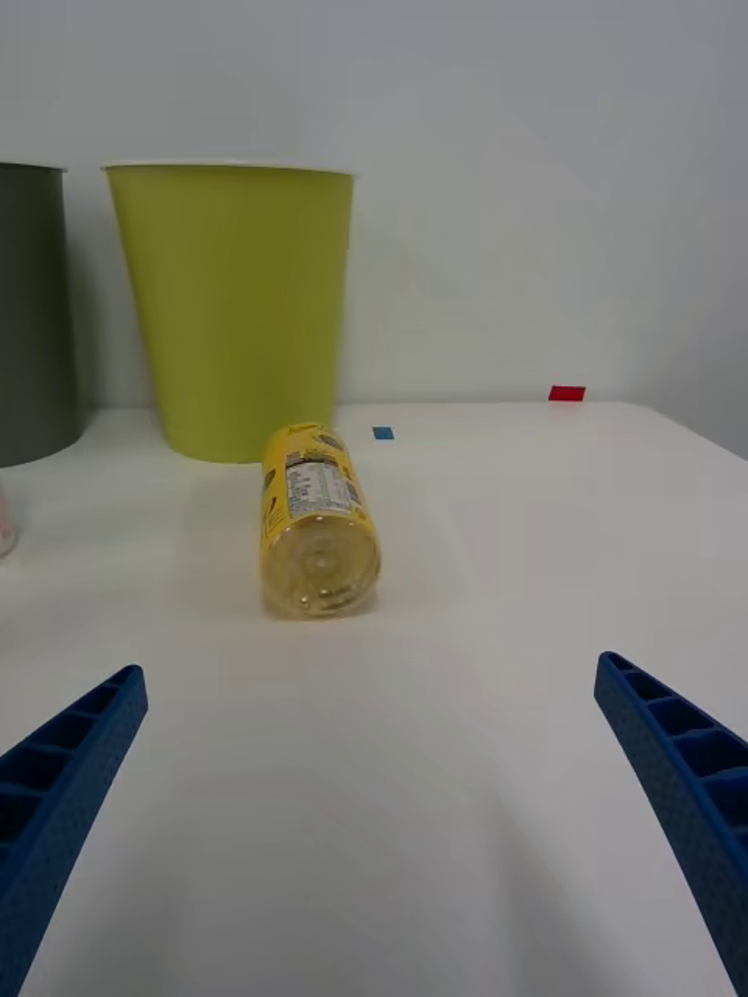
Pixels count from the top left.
Which side of the light green bin at [240, 299] would you tap to send it away from the middle of the picture, right or left?
Right.

What sign is the light green bin at [240, 299]'s horizontal offset from centre if leftward counts as positive, positive or negative?
Positive.

